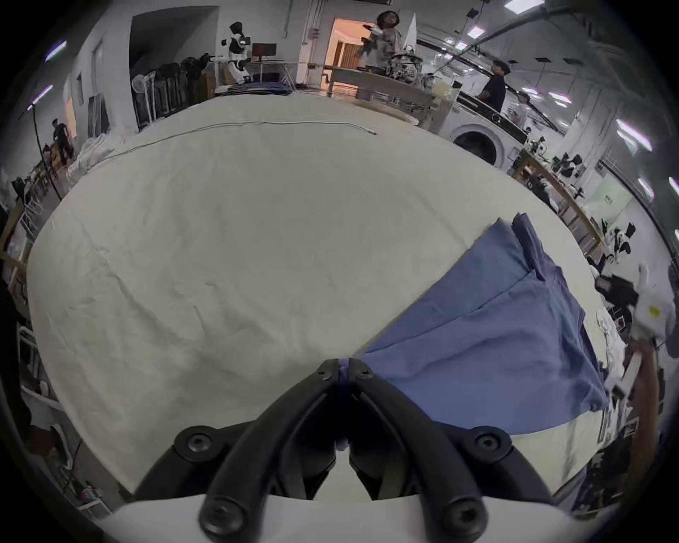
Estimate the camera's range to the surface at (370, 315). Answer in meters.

About 0.173 meters.

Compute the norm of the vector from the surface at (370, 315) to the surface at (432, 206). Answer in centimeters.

About 22.1 centimeters.

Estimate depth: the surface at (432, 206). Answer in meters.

About 0.289 meters.

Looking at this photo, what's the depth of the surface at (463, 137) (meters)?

About 0.988 meters.

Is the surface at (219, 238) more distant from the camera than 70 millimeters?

Yes.

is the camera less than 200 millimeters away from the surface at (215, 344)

Yes.

